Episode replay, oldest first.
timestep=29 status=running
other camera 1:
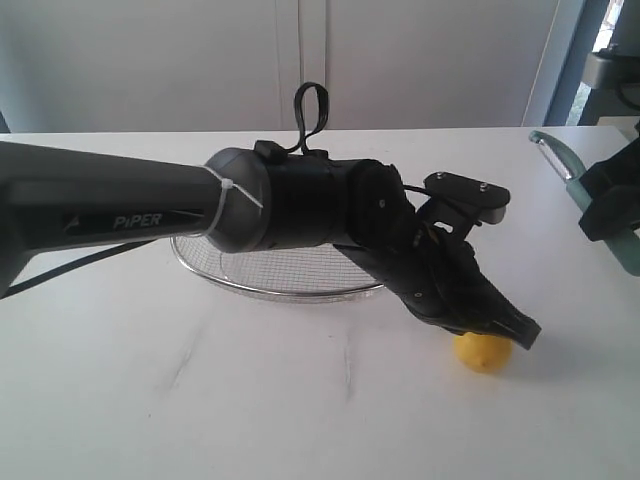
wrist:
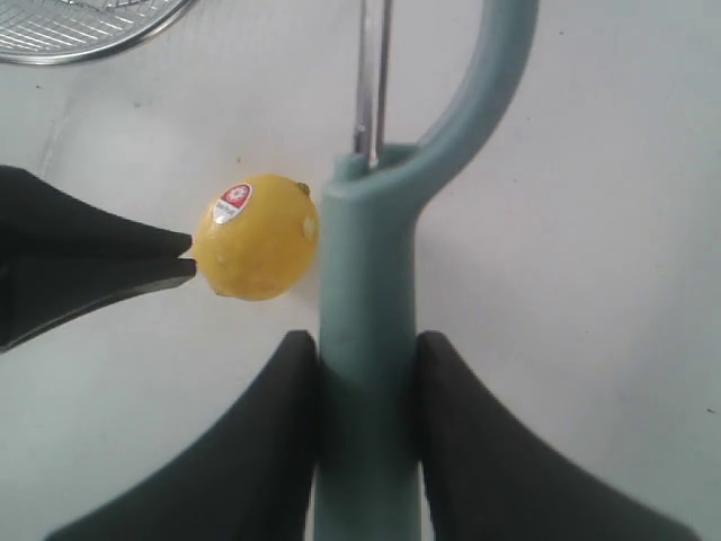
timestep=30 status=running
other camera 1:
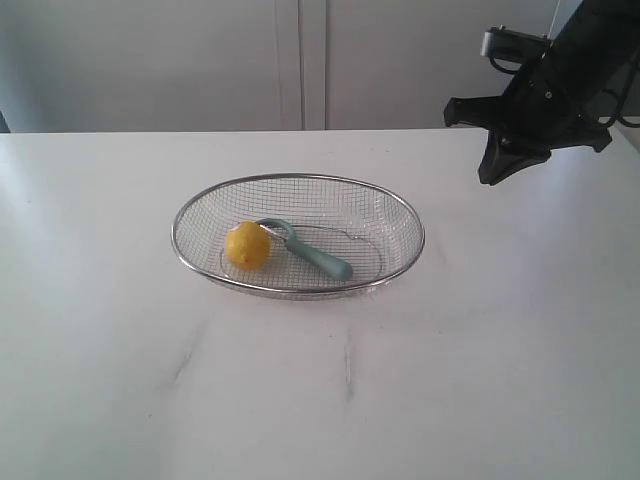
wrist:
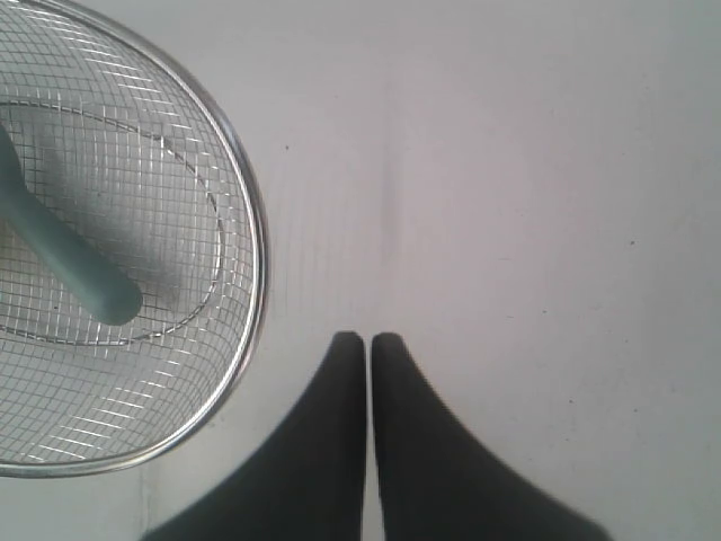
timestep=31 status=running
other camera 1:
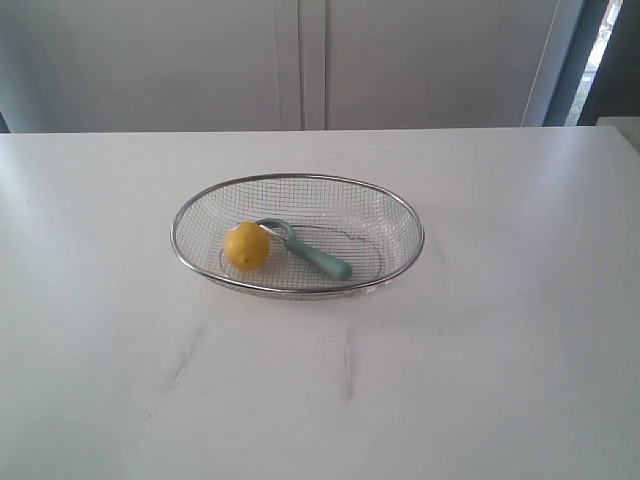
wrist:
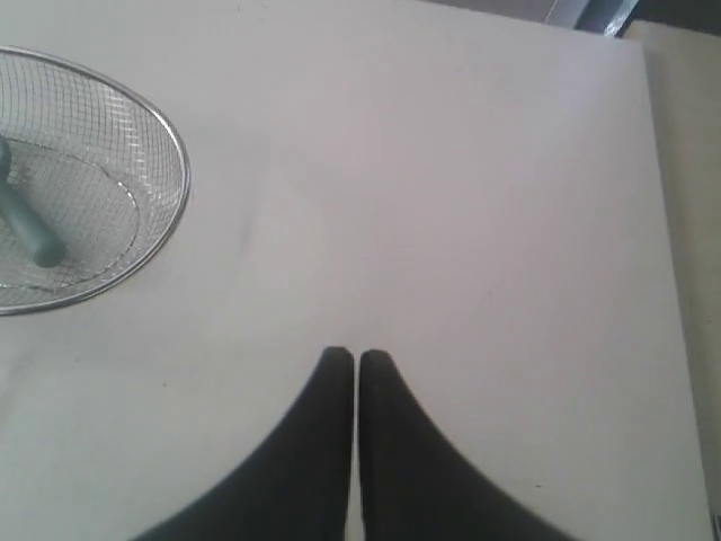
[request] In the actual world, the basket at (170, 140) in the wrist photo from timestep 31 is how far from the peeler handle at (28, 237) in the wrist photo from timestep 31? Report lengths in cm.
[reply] 13.3 cm
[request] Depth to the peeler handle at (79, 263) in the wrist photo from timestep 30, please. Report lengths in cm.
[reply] 27.7 cm
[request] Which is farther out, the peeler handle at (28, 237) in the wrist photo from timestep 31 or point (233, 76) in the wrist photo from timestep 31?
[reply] point (233, 76) in the wrist photo from timestep 31
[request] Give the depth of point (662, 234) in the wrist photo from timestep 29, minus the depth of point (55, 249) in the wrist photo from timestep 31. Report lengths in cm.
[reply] -15.0 cm
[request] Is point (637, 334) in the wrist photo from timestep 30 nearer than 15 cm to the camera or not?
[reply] no
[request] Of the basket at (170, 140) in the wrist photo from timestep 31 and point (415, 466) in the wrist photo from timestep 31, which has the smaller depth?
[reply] point (415, 466) in the wrist photo from timestep 31
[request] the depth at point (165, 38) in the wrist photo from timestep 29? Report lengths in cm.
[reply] 30.9 cm
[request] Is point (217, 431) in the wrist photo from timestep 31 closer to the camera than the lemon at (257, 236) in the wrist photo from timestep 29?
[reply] no
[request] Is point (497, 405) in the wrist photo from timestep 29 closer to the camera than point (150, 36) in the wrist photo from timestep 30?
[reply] yes
